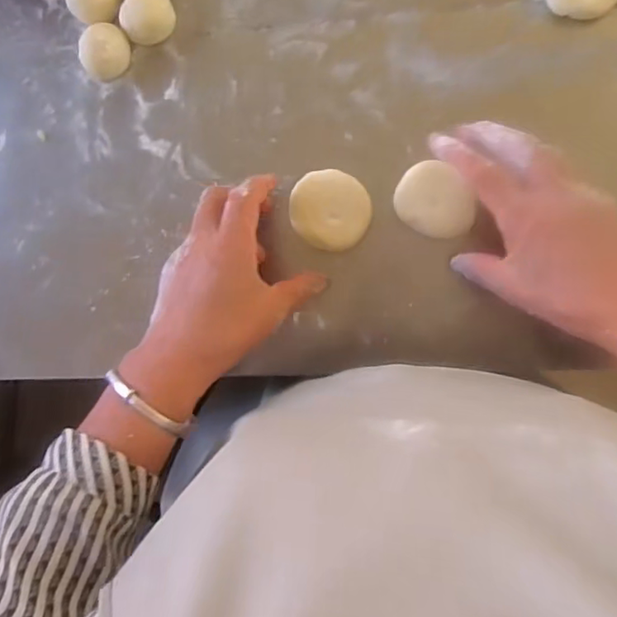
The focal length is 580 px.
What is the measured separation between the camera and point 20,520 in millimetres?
343

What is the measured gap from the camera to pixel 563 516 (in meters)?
0.233

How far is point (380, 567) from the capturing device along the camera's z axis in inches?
8.97

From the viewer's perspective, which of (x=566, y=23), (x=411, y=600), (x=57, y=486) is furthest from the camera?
(x=566, y=23)

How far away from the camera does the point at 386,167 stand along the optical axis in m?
0.462

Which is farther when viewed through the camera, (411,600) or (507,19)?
(507,19)

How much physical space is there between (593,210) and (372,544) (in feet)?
0.831

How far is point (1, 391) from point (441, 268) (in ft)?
3.394

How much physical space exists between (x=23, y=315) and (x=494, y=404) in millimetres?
379

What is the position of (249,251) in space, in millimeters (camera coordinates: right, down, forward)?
(-41, -42, 398)

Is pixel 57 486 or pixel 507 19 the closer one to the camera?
pixel 57 486

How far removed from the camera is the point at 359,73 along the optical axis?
1.491 ft

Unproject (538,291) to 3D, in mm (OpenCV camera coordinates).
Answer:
(144, -15, 384)

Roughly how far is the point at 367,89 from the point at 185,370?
0.263 metres

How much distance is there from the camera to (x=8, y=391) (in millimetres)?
1184

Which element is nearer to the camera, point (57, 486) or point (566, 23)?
point (57, 486)

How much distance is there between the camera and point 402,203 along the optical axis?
45.6 cm

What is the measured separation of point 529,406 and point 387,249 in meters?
0.193

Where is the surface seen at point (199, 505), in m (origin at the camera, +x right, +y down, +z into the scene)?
(-0.051, 0.085, 0.284)

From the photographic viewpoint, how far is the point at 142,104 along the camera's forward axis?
0.468 m

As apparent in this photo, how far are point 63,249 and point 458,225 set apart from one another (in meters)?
0.328

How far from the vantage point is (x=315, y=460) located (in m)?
0.285

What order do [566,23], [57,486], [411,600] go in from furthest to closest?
1. [566,23]
2. [57,486]
3. [411,600]
